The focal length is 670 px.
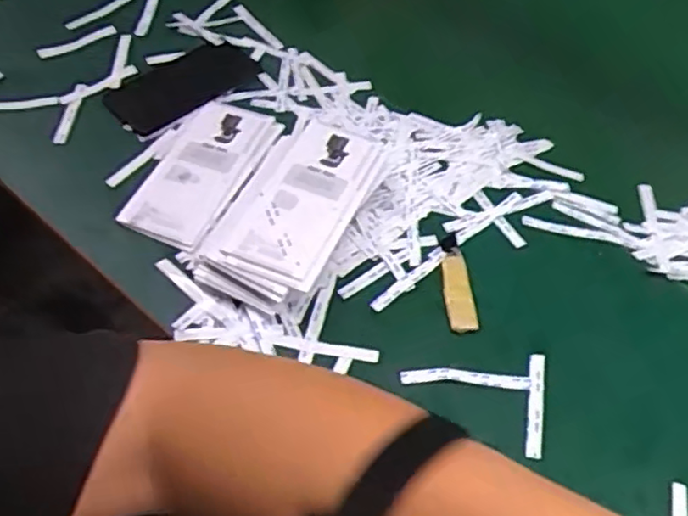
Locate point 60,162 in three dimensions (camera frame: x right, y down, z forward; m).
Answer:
(-0.271, -0.091, 0.641)

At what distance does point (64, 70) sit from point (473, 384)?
53.8cm

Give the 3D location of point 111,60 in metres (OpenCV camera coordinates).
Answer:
(-0.256, -0.218, 0.739)

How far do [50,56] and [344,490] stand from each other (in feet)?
2.10

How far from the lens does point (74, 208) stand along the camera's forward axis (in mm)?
611

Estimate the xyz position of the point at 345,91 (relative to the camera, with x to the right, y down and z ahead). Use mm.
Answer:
(2, -185, 742)

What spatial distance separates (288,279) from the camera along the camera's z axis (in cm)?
53.9

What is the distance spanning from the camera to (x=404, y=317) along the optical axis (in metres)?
0.58

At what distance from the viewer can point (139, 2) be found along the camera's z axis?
764 millimetres

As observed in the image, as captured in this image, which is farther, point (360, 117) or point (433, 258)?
point (360, 117)

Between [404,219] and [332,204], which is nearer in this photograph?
[332,204]

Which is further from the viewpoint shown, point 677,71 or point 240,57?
point 677,71

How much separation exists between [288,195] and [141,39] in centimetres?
29.4

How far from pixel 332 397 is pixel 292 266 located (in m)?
0.27

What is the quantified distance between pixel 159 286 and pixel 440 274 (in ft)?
0.81

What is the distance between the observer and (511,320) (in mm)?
571

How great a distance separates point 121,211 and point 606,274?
17.07 inches

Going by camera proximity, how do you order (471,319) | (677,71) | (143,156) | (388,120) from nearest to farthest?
(471,319) → (143,156) → (388,120) → (677,71)

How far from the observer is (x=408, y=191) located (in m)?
0.66

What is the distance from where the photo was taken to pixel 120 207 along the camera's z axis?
609 mm

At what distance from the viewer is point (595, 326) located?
0.56 meters

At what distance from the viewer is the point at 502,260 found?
61.6cm

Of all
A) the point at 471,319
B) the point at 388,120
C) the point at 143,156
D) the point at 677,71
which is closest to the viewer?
the point at 471,319
